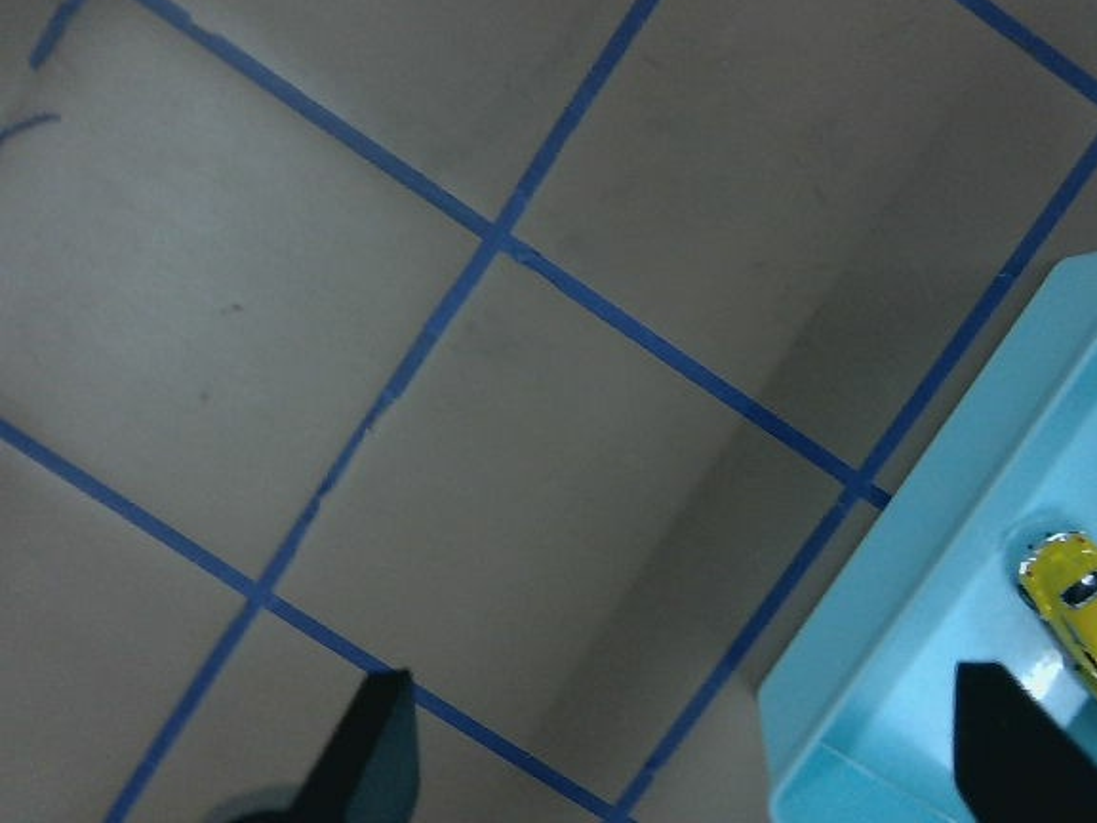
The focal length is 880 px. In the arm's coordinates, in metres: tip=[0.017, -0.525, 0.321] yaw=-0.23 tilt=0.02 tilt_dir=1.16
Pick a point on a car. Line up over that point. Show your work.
Car: at (1069, 580)
Spot straight below the gripper: (635, 429)
Error right in the picture ≈ 0.225 m
Error up in the picture ≈ -0.078 m
Picture right, in the arm's axes = (cos(yaw), sin(yaw)) = (cos(-0.23), sin(-0.23)) = (0.974, -0.228)
Picture up, in the arm's axes = (-sin(yaw), cos(yaw)) = (0.228, 0.974)
Move = error right * picture right + error up * picture up = 0.225 * (0.974, -0.228) + (-0.078) * (0.228, 0.974) = (0.201, -0.127) m
Target = tip + move = (0.017, -0.525) + (0.201, -0.127) = (0.218, -0.652) m
Distance to move = sqrt(0.201^2 + (-0.127)^2) = 0.238 m
Lined up before the move (within 0.02 m)? 0.238 >= 0.02, so no
